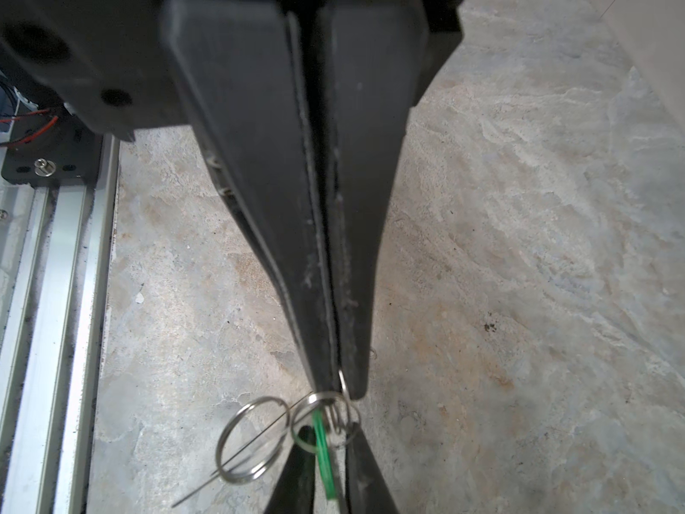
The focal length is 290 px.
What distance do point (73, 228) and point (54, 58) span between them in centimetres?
26.1

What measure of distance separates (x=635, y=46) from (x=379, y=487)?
0.726m

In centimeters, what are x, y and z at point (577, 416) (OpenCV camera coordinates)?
(20.0, 12.8, 25.2)

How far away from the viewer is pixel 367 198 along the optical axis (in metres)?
0.059

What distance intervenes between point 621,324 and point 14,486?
509mm

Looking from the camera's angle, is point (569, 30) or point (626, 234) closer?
point (626, 234)

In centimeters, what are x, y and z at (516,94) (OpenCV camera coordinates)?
(22.8, -19.8, 41.4)

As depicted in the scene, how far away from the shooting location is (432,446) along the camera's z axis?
0.724 feet

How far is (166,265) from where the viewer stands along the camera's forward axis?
240 millimetres

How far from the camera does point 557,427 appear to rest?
0.803 ft

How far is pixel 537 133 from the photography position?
0.389 metres

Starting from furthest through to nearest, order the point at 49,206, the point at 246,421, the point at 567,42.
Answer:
the point at 567,42, the point at 49,206, the point at 246,421

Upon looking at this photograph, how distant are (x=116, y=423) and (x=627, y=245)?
0.510m

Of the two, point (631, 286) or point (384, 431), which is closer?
point (384, 431)

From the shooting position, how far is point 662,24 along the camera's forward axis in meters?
0.490

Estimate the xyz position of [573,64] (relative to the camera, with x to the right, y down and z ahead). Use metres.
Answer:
(0.333, -0.259, 0.463)

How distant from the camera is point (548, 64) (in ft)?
1.486

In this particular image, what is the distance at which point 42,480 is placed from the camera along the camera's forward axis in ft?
0.545

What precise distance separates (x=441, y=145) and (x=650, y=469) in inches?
13.15

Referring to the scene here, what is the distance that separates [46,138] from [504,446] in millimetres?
467

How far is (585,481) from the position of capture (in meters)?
0.231

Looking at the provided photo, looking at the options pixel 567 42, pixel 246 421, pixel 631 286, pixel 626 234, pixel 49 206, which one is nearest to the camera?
pixel 246 421

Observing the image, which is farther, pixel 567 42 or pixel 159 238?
pixel 567 42
